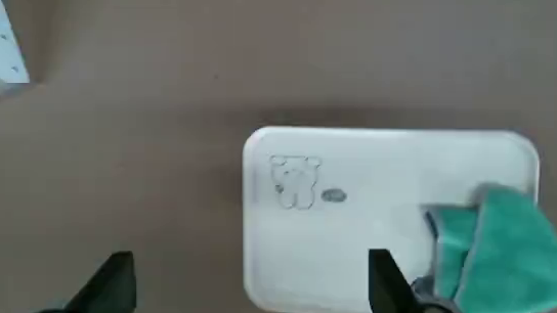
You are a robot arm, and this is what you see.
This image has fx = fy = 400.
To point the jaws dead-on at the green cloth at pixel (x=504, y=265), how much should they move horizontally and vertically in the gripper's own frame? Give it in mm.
227 mm to the right, 117 mm down.
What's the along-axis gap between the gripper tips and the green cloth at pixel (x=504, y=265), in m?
0.212 m.
